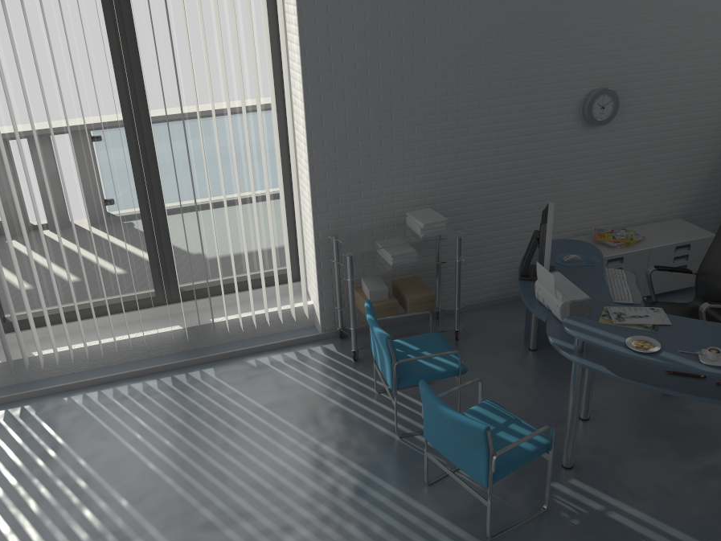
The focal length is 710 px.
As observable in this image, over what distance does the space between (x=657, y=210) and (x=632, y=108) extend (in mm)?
962

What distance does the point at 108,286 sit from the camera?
536 centimetres

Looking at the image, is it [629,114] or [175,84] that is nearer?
[175,84]

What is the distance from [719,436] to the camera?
419 centimetres

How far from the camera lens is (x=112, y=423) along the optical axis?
4543 millimetres

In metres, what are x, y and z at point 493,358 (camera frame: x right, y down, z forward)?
(0.94, 0.63, 5.07)

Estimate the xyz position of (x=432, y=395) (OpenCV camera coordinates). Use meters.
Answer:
(0.35, 0.61, 3.49)

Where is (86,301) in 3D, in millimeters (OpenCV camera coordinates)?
(-2074, 231, 5345)

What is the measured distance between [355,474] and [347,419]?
1.72 feet

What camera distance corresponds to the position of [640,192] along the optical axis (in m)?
5.89

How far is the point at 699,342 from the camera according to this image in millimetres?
3712

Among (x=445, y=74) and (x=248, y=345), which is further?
(x=248, y=345)

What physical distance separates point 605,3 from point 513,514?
3.60 meters

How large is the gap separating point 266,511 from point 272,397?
1.06 m

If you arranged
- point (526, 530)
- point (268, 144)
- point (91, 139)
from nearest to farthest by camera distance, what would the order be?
point (526, 530) → point (91, 139) → point (268, 144)

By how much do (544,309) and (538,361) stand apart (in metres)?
1.01

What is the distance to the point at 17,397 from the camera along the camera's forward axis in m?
4.81

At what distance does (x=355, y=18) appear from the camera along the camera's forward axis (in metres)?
4.60

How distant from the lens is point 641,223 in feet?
19.7

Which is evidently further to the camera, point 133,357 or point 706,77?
point 706,77

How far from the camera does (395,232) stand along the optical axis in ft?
16.6

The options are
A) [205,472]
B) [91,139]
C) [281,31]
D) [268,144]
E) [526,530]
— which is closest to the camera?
[526,530]

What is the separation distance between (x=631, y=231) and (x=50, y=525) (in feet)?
15.0
